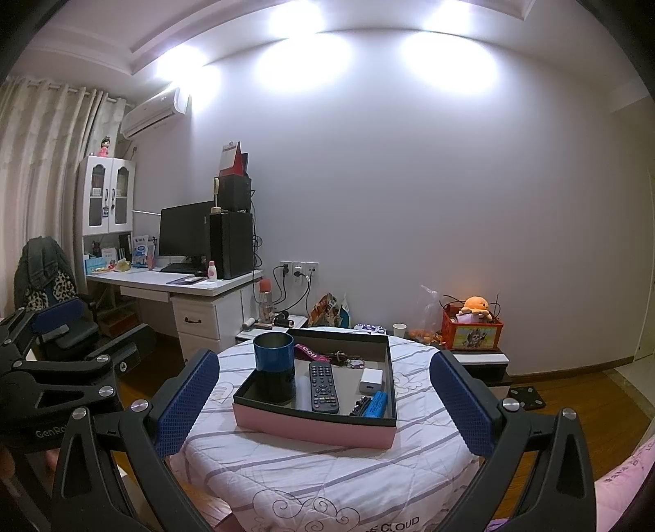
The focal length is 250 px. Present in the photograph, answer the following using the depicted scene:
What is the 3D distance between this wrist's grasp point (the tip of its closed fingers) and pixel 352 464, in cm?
23.9

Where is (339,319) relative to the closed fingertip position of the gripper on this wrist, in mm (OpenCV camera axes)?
(92, 179, 1248)

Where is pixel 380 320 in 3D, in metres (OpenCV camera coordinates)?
(0.339, 0.234, 1.455)

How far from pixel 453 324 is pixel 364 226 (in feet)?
2.365

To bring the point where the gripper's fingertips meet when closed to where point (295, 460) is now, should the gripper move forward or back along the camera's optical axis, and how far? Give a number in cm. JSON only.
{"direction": "forward", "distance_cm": 13.6}

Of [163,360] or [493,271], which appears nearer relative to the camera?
[493,271]

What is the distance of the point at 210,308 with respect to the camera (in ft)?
3.641

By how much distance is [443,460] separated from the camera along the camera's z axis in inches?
9.58

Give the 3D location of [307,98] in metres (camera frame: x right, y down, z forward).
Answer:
(-0.098, -1.165, 1.316)

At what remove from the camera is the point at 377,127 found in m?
1.259

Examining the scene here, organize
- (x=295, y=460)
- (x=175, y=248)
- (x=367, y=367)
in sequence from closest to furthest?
(x=295, y=460)
(x=367, y=367)
(x=175, y=248)

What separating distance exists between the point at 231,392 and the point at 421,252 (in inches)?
48.21

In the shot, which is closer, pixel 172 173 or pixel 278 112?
pixel 278 112

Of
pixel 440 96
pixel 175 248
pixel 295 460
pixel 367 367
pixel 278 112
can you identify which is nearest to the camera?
pixel 295 460

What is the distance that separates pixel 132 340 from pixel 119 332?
245.7 cm

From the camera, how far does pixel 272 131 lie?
55.35 inches

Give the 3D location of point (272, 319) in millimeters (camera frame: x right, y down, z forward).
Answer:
(-294, 228, 1456)

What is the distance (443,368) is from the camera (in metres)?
0.096

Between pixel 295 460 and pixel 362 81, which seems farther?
pixel 362 81

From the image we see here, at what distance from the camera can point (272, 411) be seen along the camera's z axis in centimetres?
30.9

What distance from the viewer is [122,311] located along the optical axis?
186.6cm

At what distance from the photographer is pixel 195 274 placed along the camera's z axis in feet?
4.510

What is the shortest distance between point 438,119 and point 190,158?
1757mm

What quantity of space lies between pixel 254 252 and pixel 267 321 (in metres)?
0.463

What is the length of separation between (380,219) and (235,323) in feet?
3.227

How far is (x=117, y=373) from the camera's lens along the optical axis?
0.090 m

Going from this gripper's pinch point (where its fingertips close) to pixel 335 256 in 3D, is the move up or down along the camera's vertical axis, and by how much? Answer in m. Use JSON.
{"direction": "up", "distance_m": 0.176}
